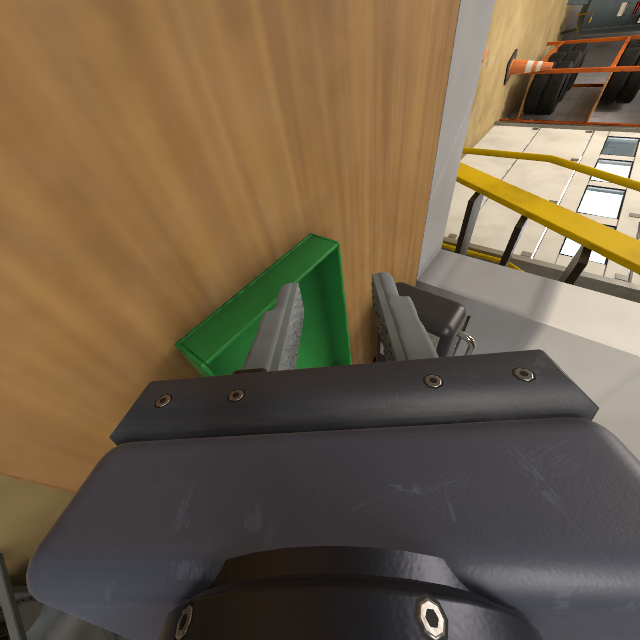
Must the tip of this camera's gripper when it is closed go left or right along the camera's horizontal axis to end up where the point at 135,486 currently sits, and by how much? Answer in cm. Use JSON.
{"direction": "left", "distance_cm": 4.7}

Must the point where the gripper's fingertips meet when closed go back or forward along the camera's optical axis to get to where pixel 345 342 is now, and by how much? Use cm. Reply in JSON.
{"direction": "forward", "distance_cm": 26.2}

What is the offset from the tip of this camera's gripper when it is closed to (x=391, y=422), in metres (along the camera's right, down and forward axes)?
(0.006, 0.038, -0.101)

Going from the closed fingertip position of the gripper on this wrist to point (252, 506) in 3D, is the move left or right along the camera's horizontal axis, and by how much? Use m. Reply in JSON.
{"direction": "left", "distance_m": 0.022}

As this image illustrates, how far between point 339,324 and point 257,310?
7.02 inches

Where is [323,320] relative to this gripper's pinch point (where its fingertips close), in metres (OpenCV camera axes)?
(-0.004, 0.016, 0.244)

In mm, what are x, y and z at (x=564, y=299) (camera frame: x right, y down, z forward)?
(539, -45, 620)

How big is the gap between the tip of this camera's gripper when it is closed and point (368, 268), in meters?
0.319

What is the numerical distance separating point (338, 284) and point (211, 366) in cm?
16.8

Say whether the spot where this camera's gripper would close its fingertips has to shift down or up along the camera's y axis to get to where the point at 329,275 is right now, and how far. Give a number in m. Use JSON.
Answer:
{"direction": "up", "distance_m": 0.038}

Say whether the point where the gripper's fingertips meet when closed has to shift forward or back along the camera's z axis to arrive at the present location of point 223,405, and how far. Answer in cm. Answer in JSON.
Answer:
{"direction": "back", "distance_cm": 9.1}

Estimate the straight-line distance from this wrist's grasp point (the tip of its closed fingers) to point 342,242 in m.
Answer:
0.227

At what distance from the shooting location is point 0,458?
0.550 feet

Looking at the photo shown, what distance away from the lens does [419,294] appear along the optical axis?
513mm

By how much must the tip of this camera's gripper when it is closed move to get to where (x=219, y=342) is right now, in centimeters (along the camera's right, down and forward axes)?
(-9.0, 3.3, 6.1)

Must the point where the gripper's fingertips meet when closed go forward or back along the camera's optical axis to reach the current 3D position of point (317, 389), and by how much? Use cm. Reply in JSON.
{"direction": "back", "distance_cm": 9.1}

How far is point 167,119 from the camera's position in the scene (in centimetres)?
16.6

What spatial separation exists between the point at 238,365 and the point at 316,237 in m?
0.160

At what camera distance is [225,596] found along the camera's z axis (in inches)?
1.44

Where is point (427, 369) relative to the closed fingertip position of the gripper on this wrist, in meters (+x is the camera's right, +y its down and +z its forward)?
(0.018, 0.028, -0.091)
